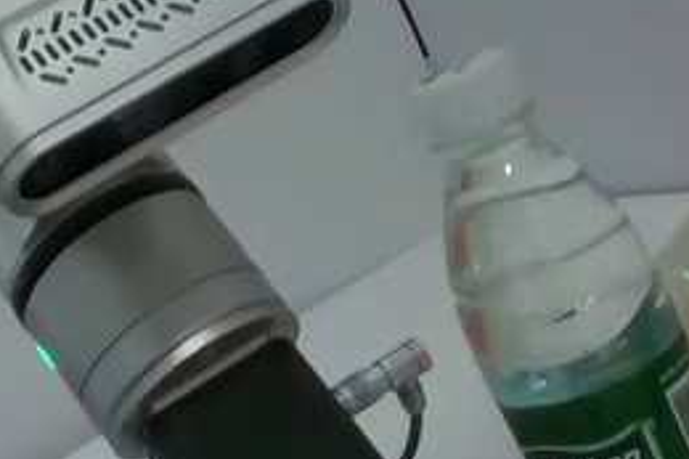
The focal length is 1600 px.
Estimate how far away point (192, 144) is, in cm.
105.2
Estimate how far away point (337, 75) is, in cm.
109.2
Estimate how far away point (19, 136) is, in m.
0.342
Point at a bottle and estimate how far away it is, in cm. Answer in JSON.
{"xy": [571, 322], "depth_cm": 45.7}
